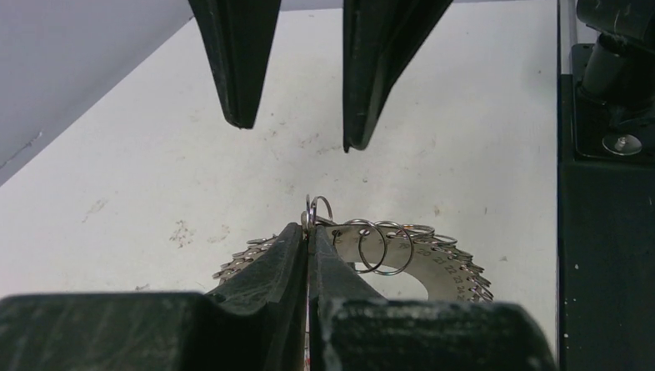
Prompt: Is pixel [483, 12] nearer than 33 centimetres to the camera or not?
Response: No.

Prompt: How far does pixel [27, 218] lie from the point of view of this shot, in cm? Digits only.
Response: 45

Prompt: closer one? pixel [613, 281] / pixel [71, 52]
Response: pixel [613, 281]

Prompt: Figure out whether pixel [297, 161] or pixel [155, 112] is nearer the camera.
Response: pixel [297, 161]

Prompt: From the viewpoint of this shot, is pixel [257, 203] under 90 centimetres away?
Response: Yes.

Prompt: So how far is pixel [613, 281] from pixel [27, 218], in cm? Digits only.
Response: 63

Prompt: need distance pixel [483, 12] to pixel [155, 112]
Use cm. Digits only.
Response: 54

